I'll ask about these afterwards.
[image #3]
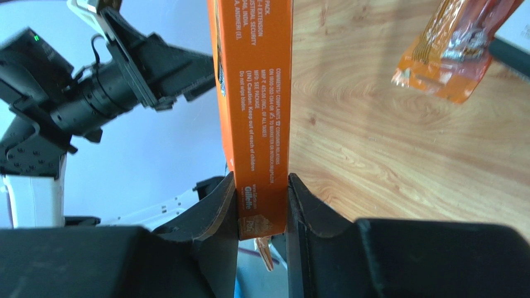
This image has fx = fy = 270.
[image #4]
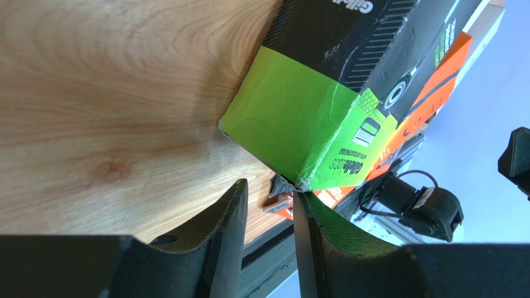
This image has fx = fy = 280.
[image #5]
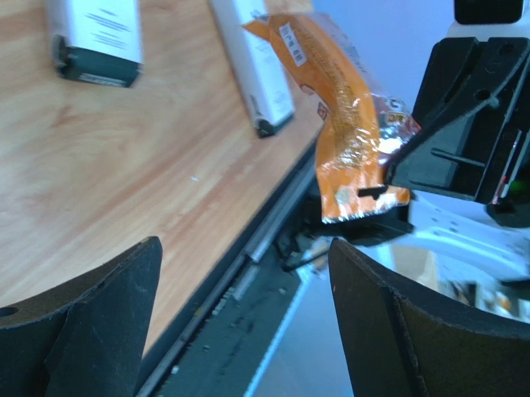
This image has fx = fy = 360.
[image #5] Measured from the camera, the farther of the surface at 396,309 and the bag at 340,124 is the bag at 340,124.
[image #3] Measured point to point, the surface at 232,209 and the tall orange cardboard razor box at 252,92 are 46 millimetres apart.
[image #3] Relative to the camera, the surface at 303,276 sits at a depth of 66 millimetres.
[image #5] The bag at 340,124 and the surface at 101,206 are 196 millimetres apart.
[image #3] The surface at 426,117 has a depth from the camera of 271 millimetres.
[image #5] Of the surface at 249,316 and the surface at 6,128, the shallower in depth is the surface at 6,128.
